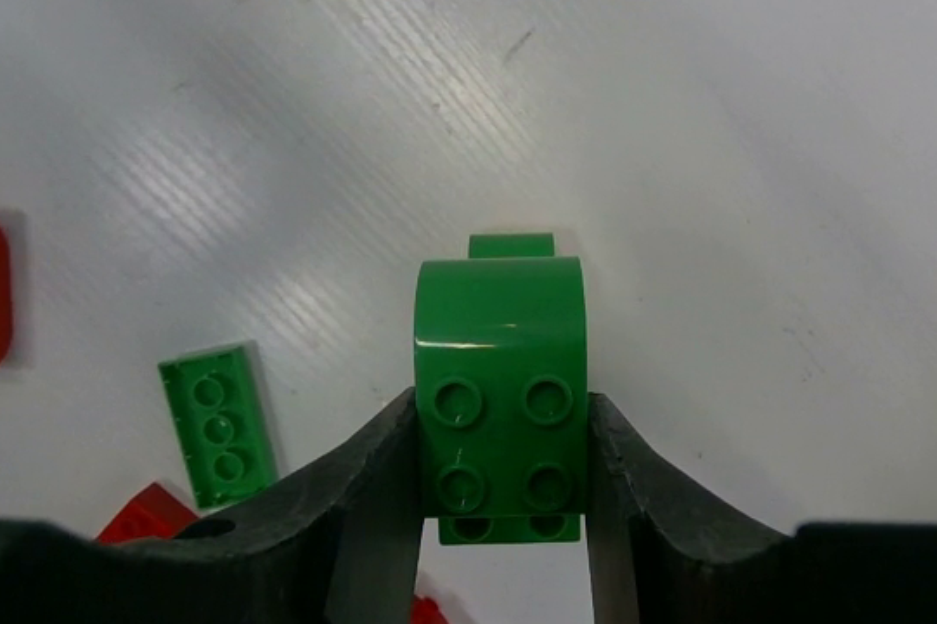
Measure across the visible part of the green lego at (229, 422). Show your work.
Actual size ≈ 3.4 cm
Edges: (179, 437), (261, 414)
Size in the image = √((261 − 179)² + (437 − 414)²) = 85 px
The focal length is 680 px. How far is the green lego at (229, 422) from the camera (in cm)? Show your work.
Depth = focal length × actual size ÷ size in the image = 680 × 3.4 ÷ 85 = 27.2 cm
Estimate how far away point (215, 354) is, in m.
0.270
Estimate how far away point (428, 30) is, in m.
0.263
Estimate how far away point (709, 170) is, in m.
0.277
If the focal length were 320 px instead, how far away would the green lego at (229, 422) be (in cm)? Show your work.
Depth = focal length × actual size ÷ size in the image = 320 × 3.4 ÷ 85 = 12.8 cm
